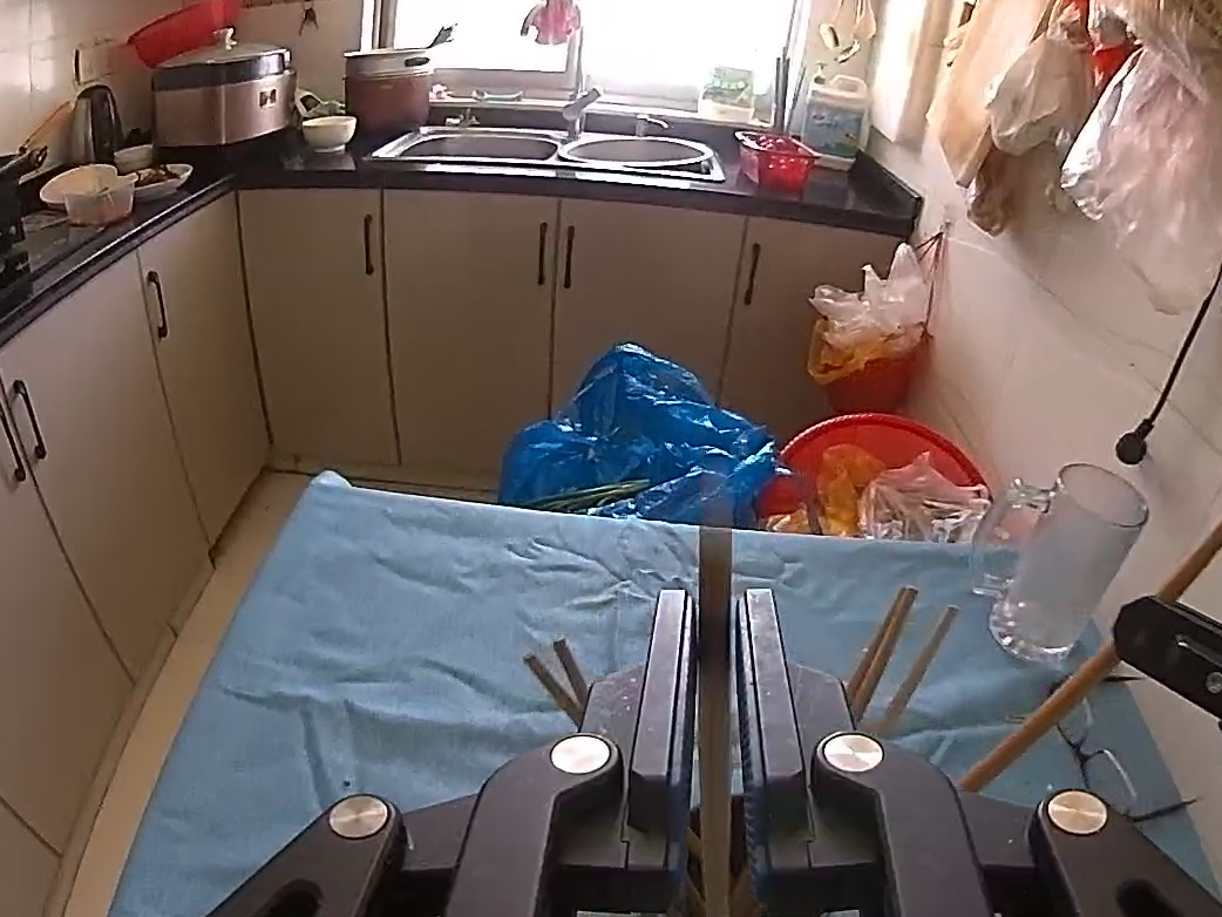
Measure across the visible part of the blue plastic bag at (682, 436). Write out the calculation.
Real size ≈ 28.9 cm
Endpoints: (540, 420), (774, 447)
Apparent size = √((774 − 540)² + (447 − 420)²) = 236 px
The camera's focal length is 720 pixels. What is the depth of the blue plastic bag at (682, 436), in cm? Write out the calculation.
Distance from the camera = focal length × real size / apparent size = 720 × 28.9 / 236 = 88.2 cm
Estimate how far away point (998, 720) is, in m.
0.48
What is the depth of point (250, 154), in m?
1.27
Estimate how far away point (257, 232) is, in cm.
127.7
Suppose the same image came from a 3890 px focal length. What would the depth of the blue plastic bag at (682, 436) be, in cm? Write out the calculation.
Distance from the camera = focal length × real size / apparent size = 3890 × 28.9 / 236 = 476.4 cm
